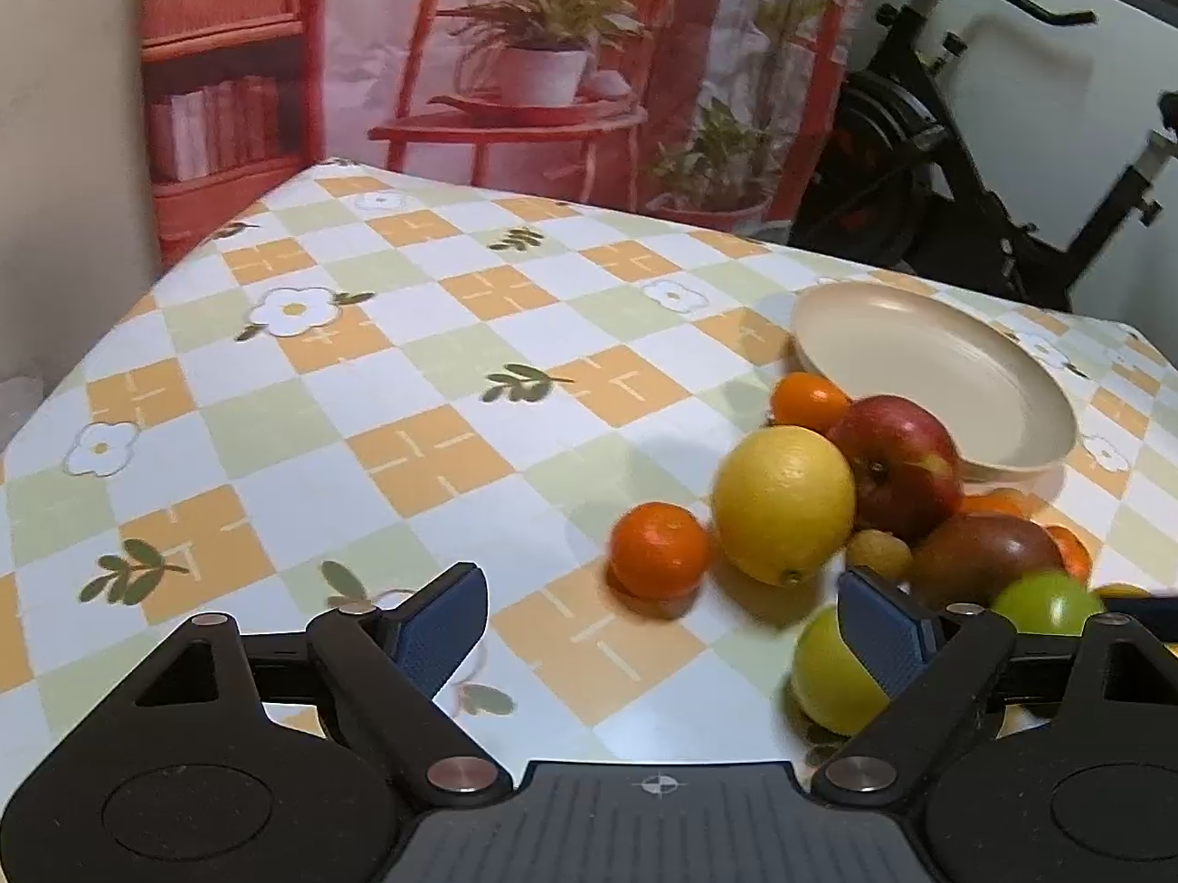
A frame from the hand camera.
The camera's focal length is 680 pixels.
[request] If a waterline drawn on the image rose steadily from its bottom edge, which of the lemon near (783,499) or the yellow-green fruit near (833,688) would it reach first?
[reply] the yellow-green fruit
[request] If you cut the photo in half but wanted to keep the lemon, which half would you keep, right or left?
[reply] right
